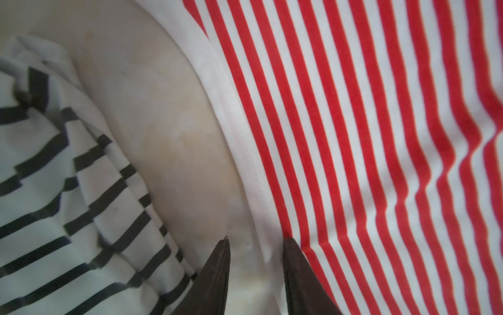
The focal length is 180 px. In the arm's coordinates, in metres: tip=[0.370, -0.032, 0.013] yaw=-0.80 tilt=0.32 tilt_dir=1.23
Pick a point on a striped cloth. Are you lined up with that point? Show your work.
Striped cloth: pixel (91, 255)
Spot straight below the gripper: (252, 247)
Gap right in the picture: about -0.068 m
Gap up in the picture: about 0.010 m (as if seen from straight overhead; perspective puts the point's pixel below the landing spot)
Picture right, in the arm's axes = (cos(yaw), sin(yaw)) = (cos(-0.80), sin(-0.80)) = (0.697, -0.717)
Picture up, in the arm's axes = (-sin(yaw), cos(yaw)) = (0.717, 0.697)
Move = gap right * picture right + gap up * picture up = -0.068 * (0.697, -0.717) + 0.010 * (0.717, 0.697) = (-0.040, 0.056) m
Goal = tip + move = (0.370, -0.032) + (-0.040, 0.056) = (0.330, 0.024) m
Distance to move = sqrt((-0.040)^2 + 0.056^2) = 0.069 m
Lined up (within 0.02 m)? 0.069 >= 0.02, so no
